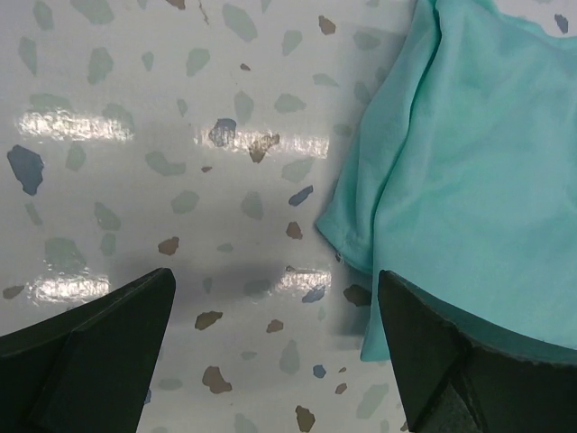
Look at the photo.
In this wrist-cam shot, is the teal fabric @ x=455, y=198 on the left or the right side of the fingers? Right
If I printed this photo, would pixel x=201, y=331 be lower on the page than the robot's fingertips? Yes
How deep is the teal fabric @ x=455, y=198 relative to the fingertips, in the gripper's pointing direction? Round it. 0.06 meters
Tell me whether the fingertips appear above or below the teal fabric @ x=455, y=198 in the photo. Below
